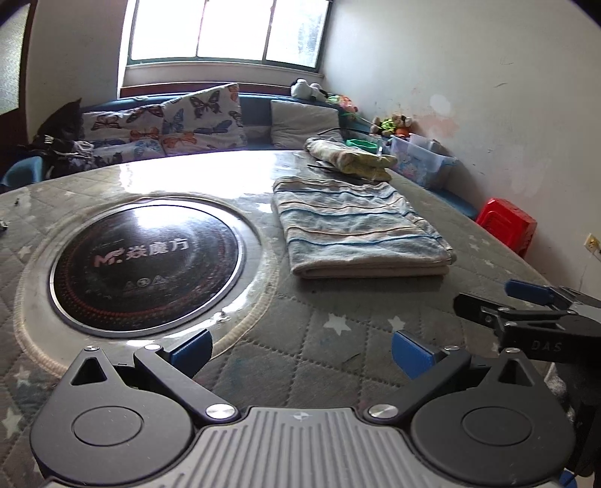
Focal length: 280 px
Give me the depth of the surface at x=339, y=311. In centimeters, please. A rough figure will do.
Approx. 25 centimeters
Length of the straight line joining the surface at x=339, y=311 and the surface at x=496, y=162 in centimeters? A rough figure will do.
Approx. 181 centimeters
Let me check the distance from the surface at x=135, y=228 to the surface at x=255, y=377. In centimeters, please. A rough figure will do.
Approx. 25 centimeters
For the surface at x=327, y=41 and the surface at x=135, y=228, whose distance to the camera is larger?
The surface at x=327, y=41
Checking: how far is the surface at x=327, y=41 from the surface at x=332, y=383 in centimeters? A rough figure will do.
Approx. 346 centimeters
